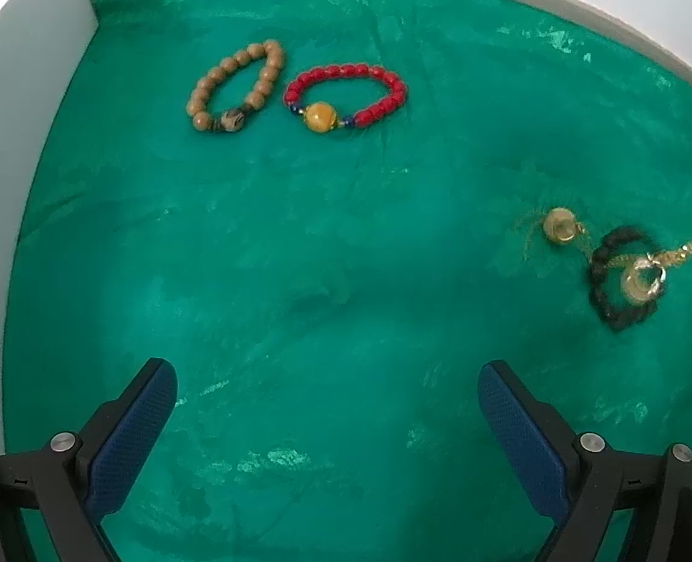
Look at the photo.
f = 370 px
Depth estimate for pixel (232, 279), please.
Looks like 165mm.
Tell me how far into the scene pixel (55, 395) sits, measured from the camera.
Estimated at 135mm.
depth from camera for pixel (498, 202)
194mm or so.
